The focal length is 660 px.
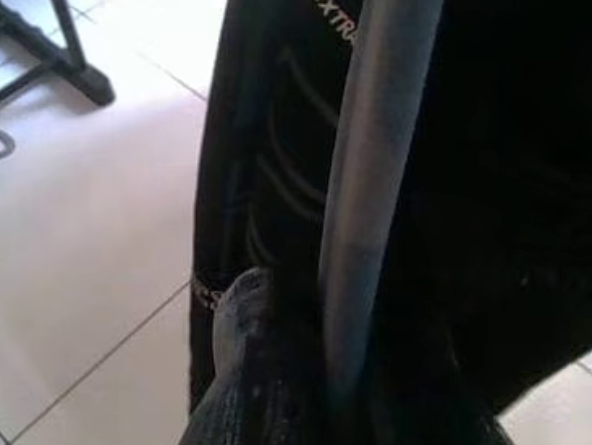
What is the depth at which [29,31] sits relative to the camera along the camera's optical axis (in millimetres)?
1113

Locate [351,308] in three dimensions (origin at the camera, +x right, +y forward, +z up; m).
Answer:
(0.006, 0.069, -0.009)

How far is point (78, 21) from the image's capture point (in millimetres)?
1189

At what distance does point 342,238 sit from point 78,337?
2.834 feet

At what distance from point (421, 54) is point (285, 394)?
3.5 centimetres

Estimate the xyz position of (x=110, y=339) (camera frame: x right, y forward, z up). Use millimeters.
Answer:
(-244, 869, -156)

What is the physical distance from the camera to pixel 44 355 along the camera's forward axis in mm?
850

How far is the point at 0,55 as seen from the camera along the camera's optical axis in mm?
1140

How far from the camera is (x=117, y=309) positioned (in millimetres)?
890

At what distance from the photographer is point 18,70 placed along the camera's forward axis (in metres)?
1.121

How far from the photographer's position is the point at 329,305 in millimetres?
70

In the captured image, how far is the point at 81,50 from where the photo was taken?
1044 millimetres

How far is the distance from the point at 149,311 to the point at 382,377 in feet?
2.813

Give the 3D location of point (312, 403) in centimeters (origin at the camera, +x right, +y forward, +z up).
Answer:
(0.2, 6.4, -1.8)

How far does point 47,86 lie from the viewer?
109.9 centimetres
